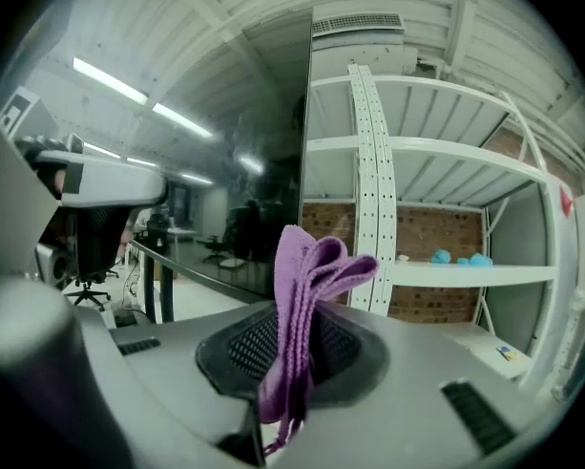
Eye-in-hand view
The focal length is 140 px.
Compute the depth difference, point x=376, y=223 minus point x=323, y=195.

around -65.8 centimeters

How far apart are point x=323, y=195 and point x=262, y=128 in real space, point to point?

around 95.4 centimeters

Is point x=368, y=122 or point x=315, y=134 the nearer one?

point x=368, y=122

